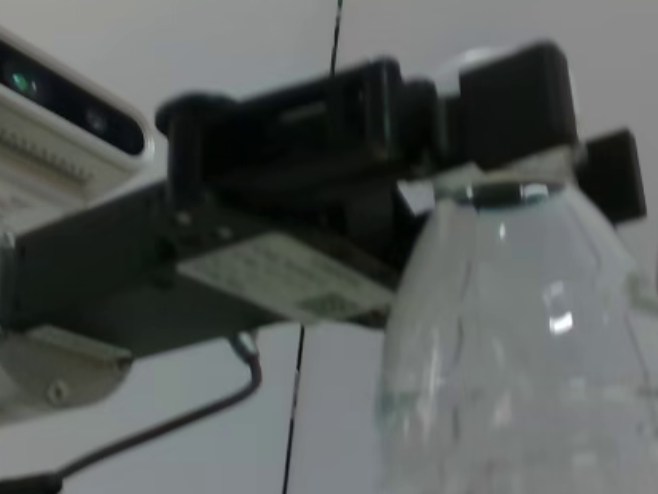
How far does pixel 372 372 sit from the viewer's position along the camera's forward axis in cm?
78.1

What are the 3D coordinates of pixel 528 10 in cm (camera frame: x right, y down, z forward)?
(13.9, -16.5, 68.5)

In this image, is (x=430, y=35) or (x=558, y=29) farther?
(x=430, y=35)

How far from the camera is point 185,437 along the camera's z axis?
0.824 metres

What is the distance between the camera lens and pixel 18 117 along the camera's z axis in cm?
27.2

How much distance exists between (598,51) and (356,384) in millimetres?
330

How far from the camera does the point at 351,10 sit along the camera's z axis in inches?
35.22

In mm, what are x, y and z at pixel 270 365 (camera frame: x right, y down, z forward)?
(-53, 107, 864)

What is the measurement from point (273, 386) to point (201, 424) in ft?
0.246

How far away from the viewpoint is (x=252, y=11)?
87.1cm

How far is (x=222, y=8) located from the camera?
85.7 cm

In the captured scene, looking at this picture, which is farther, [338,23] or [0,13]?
[338,23]

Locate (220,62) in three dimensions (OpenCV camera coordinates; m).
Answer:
(-0.095, -0.161, 0.854)

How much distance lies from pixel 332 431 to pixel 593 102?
0.357 m

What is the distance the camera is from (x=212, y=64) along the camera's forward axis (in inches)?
33.47

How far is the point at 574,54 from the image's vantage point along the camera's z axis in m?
0.639

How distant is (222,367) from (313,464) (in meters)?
0.116

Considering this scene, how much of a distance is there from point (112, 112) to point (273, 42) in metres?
0.602

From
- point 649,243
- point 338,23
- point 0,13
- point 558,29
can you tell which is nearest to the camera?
point 649,243

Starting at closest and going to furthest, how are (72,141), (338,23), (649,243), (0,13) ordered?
(72,141) < (649,243) < (0,13) < (338,23)

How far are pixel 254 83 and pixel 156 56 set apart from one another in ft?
0.297

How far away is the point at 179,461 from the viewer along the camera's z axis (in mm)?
820

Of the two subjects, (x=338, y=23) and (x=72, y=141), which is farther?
(x=338, y=23)
